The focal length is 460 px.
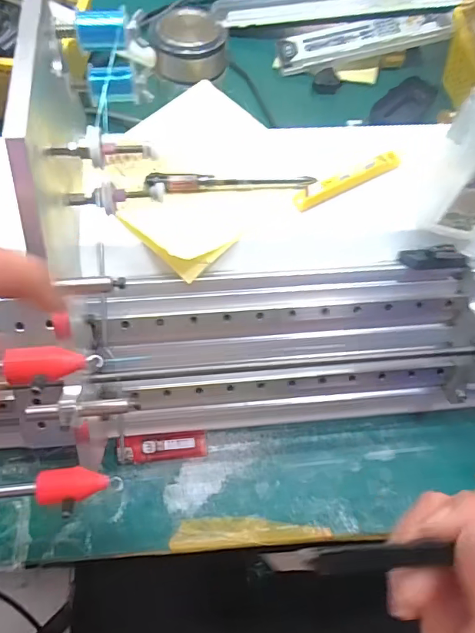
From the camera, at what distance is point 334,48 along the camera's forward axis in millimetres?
638

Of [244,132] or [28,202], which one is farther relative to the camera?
[244,132]

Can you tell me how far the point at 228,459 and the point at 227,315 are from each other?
0.142 metres

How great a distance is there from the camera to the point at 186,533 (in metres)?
0.380

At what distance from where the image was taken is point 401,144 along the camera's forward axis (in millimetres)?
385

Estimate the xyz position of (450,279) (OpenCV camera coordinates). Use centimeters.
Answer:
(16.9, -2.9, 36.3)

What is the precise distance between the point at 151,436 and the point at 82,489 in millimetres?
123

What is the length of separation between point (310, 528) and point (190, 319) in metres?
0.203

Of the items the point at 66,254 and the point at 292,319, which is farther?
the point at 292,319

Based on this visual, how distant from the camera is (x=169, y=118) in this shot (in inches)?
15.25

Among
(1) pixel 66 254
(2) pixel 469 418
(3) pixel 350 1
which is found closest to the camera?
(1) pixel 66 254

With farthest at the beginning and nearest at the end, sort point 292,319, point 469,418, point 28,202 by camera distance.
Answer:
point 469,418
point 292,319
point 28,202

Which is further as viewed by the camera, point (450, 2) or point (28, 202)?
point (450, 2)

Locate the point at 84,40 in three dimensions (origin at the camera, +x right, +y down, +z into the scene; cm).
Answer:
(-9.5, -17.3, 28.7)

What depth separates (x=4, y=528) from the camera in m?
0.376

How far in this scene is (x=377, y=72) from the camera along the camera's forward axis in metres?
0.671

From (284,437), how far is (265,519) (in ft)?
0.233

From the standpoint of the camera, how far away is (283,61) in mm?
658

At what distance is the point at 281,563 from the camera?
21.4cm

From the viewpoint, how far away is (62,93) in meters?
0.311

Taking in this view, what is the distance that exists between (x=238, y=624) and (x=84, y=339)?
0.319 m

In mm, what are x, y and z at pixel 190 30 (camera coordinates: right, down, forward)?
(-42, -255, 410)

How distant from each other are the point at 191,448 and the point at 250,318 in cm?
13.7
